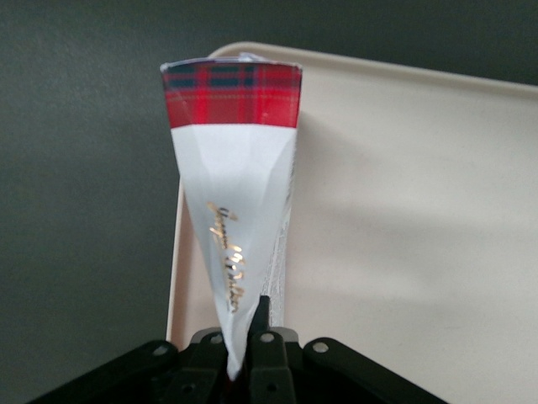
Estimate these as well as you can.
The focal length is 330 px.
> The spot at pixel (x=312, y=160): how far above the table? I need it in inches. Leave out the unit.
0.0
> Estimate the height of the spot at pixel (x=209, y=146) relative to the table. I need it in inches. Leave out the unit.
4.5
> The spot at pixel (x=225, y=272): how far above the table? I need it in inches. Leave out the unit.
4.6
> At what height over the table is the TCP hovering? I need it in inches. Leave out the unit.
2.0
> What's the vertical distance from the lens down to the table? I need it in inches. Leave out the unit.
8.1
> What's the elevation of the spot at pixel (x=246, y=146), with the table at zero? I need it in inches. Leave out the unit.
4.5
